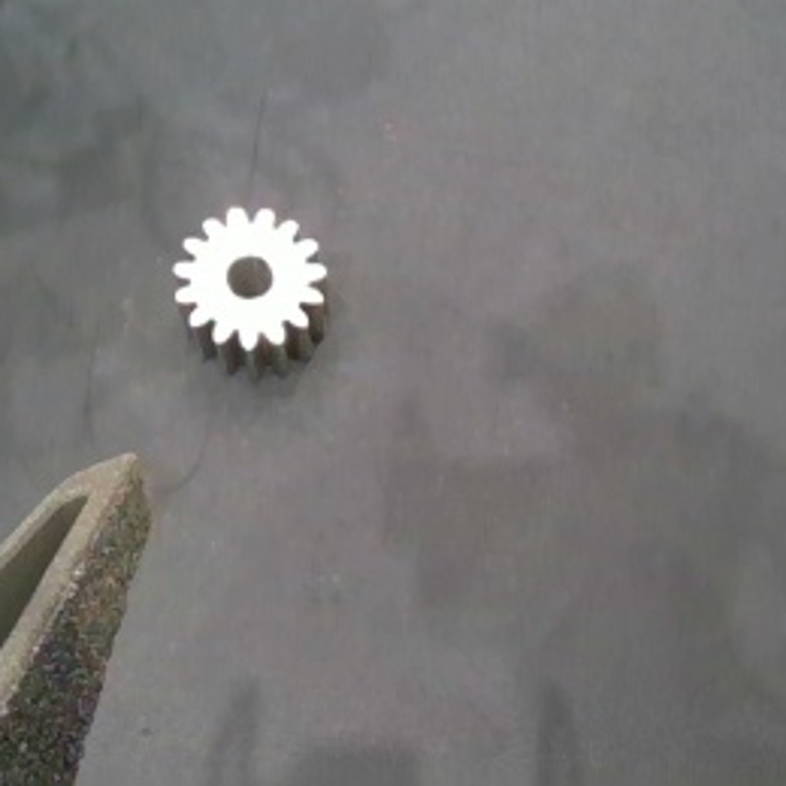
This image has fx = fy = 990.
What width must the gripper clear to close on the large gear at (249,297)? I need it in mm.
47 millimetres or so.

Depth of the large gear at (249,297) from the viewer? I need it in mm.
Estimated at 347 millimetres.

